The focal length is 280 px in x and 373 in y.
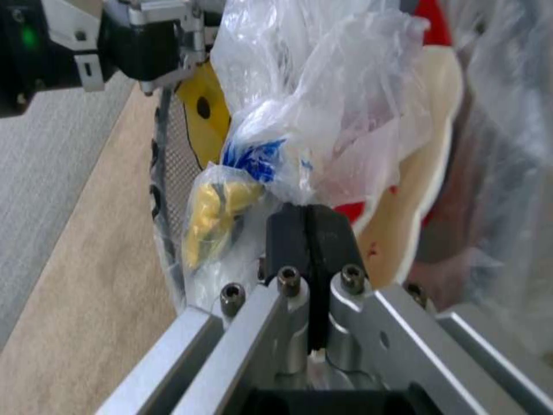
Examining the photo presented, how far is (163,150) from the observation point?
0.634 ft

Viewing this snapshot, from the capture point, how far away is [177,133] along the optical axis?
0.670 feet

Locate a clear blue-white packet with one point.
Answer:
(288, 156)
